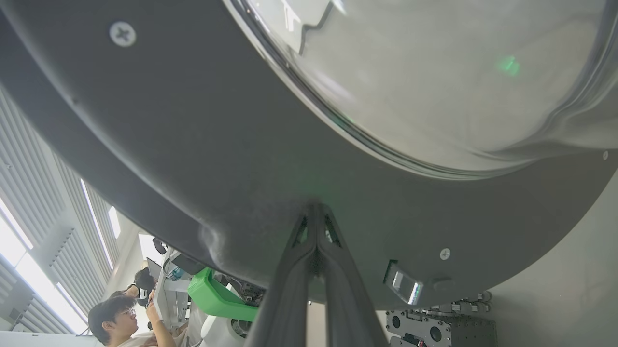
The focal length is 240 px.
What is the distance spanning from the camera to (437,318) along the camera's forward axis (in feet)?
1.223

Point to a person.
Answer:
[116,313]
